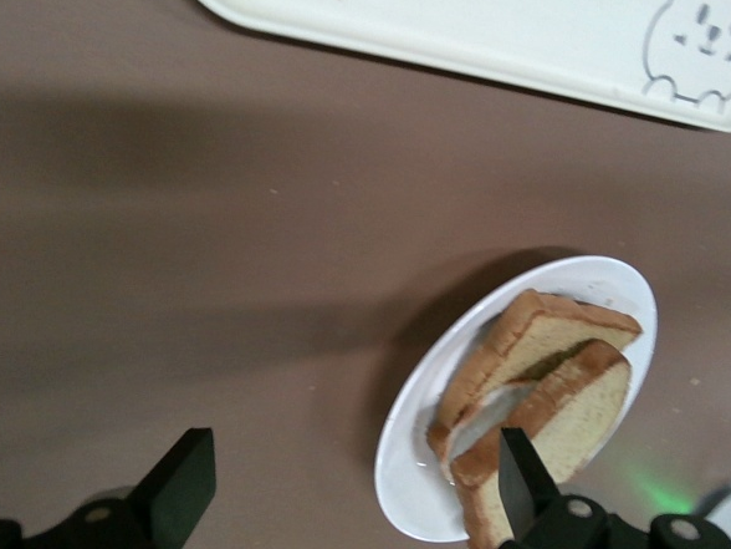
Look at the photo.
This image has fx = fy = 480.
Prompt: How far is it, along the gripper's heading, from the fingertips to the plate at (418, 502), in centimeters? Return JSON.
Response: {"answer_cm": 13.9}

Prompt: Must the end effector translate rightward to align with the plate at (418, 502)? Return JSON.
Response: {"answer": true}

